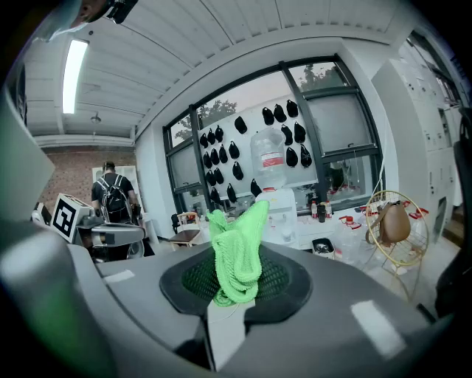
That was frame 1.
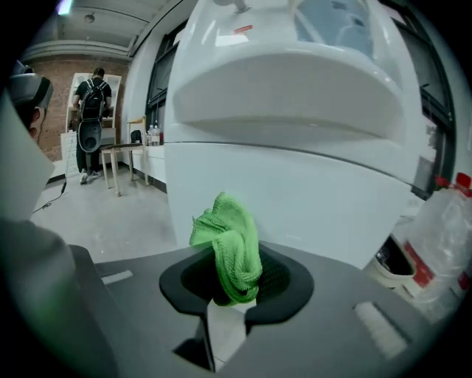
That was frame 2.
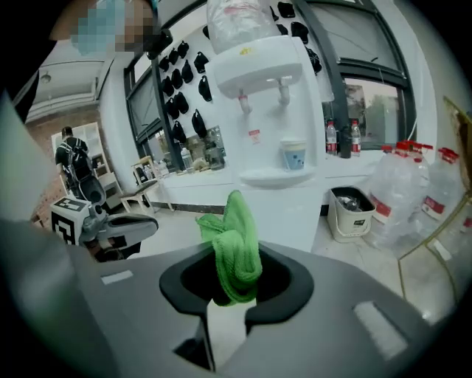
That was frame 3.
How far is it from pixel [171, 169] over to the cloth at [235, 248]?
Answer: 156 centimetres.
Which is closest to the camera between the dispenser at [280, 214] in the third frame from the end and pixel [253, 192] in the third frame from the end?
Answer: The dispenser at [280, 214] in the third frame from the end.
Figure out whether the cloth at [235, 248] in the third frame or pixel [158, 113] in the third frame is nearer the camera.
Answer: The cloth at [235, 248] in the third frame.
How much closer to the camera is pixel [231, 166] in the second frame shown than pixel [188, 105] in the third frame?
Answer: 86 centimetres.
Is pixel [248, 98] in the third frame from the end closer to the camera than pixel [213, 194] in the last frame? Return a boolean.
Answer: False
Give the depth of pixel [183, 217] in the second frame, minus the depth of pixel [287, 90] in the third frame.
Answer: -5 centimetres.
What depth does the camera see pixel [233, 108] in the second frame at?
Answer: 7 centimetres.
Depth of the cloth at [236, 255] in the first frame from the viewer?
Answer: 8 centimetres.
